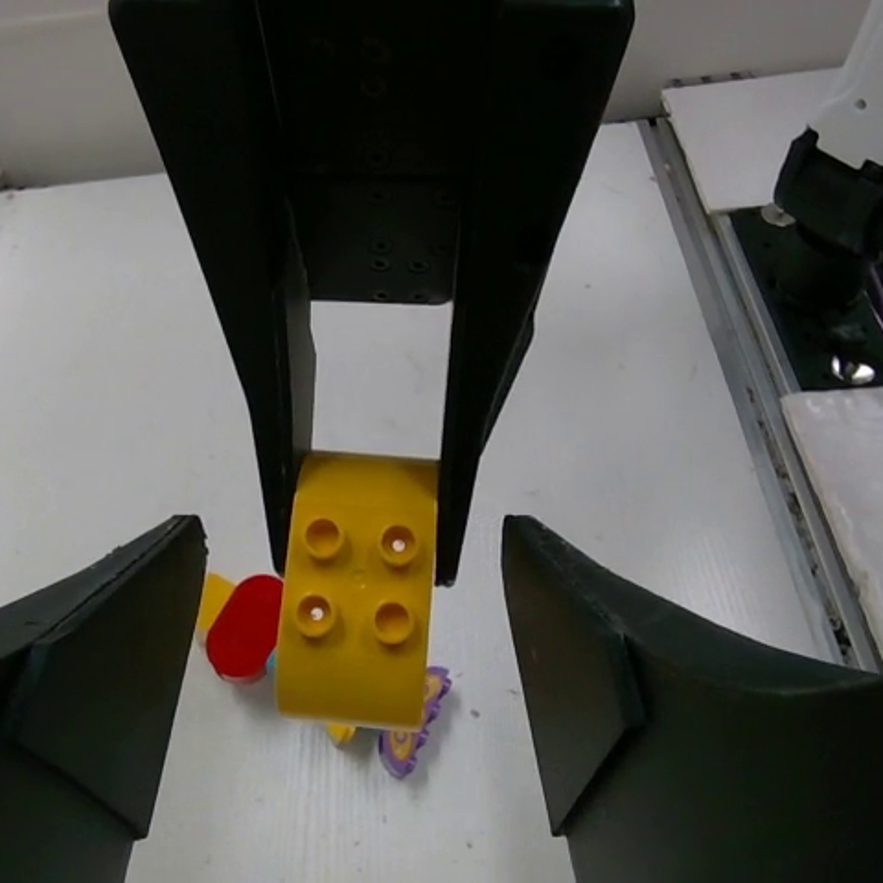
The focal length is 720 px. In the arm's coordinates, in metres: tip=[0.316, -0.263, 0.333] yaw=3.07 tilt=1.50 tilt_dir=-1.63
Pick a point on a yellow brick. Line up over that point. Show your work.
Yellow brick: at (359, 571)
Spot straight below the gripper: (351, 542)
Offset right in the image ≈ 0.001 m
Offset up in the image ≈ -0.005 m
Image right, in the arm's axes = (cos(yaw), sin(yaw)) = (cos(3.07), sin(3.07)) = (-0.997, 0.072)
Image up, in the arm's axes = (-sin(yaw), cos(yaw)) = (-0.072, -0.997)
Move = offset right × image right + offset up × image up = 0.001 × (-0.997, 0.072) + (-0.005) × (-0.072, -0.997) = (-0.001, 0.005) m
Goal = tip + move = (0.316, -0.263) + (-0.001, 0.005) = (0.315, -0.258) m
Length of the move = √((-0.001)² + 0.005²) = 0.005 m
Lined up before the move (within 0.02 m)? 0.005 < 0.02, so yes
